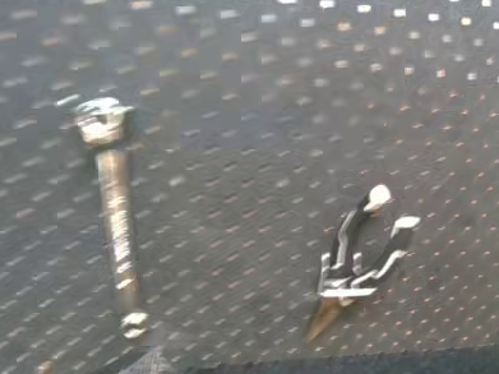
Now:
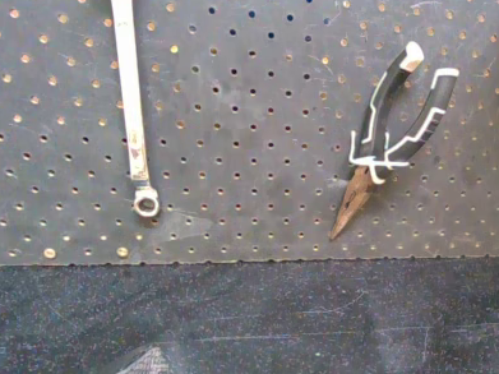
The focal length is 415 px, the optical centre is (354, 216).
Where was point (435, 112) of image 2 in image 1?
[395, 257]
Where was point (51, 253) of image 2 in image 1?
[42, 370]
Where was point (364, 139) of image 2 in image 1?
[333, 266]
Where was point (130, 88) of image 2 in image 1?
[116, 232]
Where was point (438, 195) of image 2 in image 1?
[404, 302]
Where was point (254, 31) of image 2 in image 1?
[230, 180]
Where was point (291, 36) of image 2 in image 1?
[264, 182]
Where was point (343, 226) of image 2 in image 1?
[316, 334]
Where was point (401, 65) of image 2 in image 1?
[365, 209]
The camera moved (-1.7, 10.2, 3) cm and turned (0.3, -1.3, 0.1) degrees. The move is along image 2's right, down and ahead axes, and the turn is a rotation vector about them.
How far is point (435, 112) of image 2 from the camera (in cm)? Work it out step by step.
In image 1: (395, 257)
Lens distortion: small
Corrected for the turn = (395, 257) rotated by (-0.3, 1.3, -0.1) degrees = (405, 259)
Shift in y = 259 - 112 = 147 px
Pixels from centre = 259 - 216 = 43 px
Depth = (focal length * move down - pixels from centre * move ahead) / shift = (415 * 10.2 - 43 * 3) / 147 = (4233 - 129) / 147 = 4104 / 147 = 27.9 cm
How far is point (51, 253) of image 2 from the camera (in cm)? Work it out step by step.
In image 1: (42, 370)
Lens distortion: small
Corrected for the turn = (42, 370) rotated by (-0.3, 1.3, -0.1) degrees = (56, 370)
Shift in y = 370 - 253 = 117 px
Pixels from centre = 370 - 216 = 154 px
Depth = (focal length * move down - pixels from centre * move ahead) / shift = (415 * 10.2 - 154 * 3) / 117 = (4233 - 462) / 117 = 3771 / 117 = 32.2 cm
